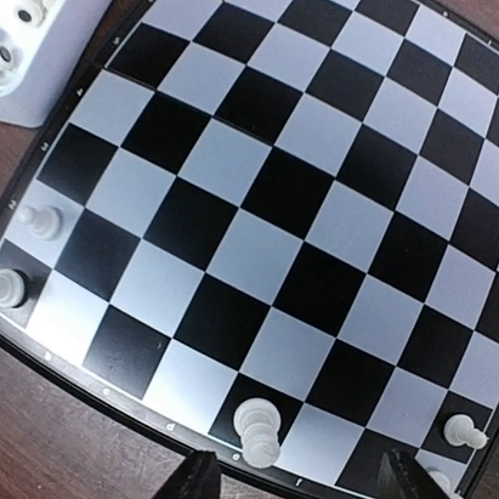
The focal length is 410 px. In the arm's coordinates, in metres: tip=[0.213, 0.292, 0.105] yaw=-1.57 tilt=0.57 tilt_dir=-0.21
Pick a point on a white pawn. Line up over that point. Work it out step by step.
White pawn: at (460, 432)
Spot straight below the gripper: (276, 409)
Gap right in the image ~ 0.087 m
Gap up in the image ~ -0.021 m
Image right, in the arm's axes = (cos(yaw), sin(yaw)) = (cos(-1.57), sin(-1.57)) = (0.001, -1.000)
Image up, in the arm's axes = (-sin(yaw), cos(yaw)) = (1.000, 0.001)
Move = gap right * image right + gap up * image up = 0.087 * (0.001, -1.000) + (-0.021) * (1.000, 0.001) = (-0.021, -0.087) m
Target = tip + move = (0.213, 0.292) + (-0.021, -0.087) = (0.192, 0.205) m
Distance to move = sqrt((-0.021)**2 + (-0.087)**2) = 0.089 m
Lined up before moving (within 0.02 m)? 0.089 >= 0.02, so no
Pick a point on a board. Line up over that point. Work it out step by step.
Board: at (312, 183)
Spot straight below the gripper: (276, 409)
Gap right in the image ~ 0.018 m
Gap up in the image ~ 0.097 m
Image right, in the arm's axes = (cos(yaw), sin(yaw)) = (cos(-1.57), sin(-1.57)) = (0.001, -1.000)
Image up, in the arm's axes = (-sin(yaw), cos(yaw)) = (1.000, 0.001)
Move = gap right * image right + gap up * image up = 0.018 * (0.001, -1.000) + 0.097 * (1.000, 0.001) = (0.097, -0.018) m
Target = tip + move = (0.213, 0.292) + (0.097, -0.018) = (0.310, 0.274) m
Distance to move = sqrt(0.097**2 + (-0.018)**2) = 0.099 m
Lined up before moving (within 0.02 m)? 0.099 >= 0.02, so no
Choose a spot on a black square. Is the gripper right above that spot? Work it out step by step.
Black square: at (125, 352)
Spot straight below the gripper: (276, 409)
Gap right in the image ~ -0.064 m
Gap up in the image ~ 0.023 m
Image right, in the arm's axes = (cos(yaw), sin(yaw)) = (cos(-1.57), sin(-1.57)) = (0.001, -1.000)
Image up, in the arm's axes = (-sin(yaw), cos(yaw)) = (1.000, 0.001)
Move = gap right * image right + gap up * image up = -0.064 * (0.001, -1.000) + 0.023 * (1.000, 0.001) = (0.023, 0.064) m
Target = tip + move = (0.213, 0.292) + (0.023, 0.064) = (0.236, 0.356) m
Distance to move = sqrt(0.023**2 + 0.064**2) = 0.068 m
Lined up (within 0.02 m)? 0.068 >= 0.02, so no
